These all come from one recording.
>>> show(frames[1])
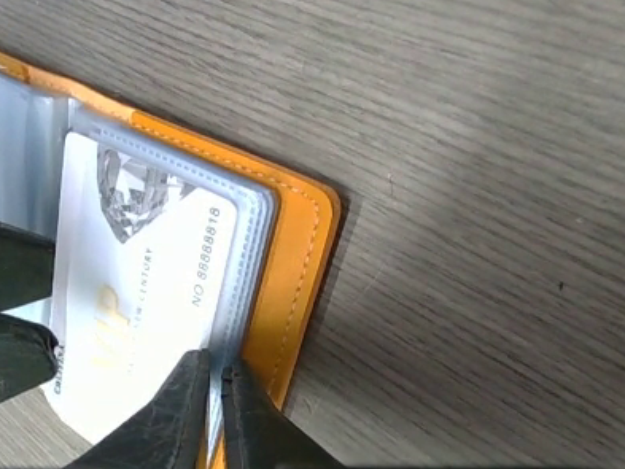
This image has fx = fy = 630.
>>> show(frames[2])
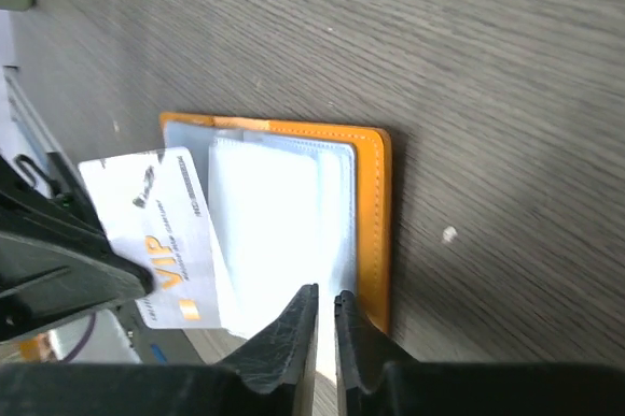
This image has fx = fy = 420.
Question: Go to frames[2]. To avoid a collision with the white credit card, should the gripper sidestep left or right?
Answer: right

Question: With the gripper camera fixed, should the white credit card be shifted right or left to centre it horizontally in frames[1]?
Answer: right

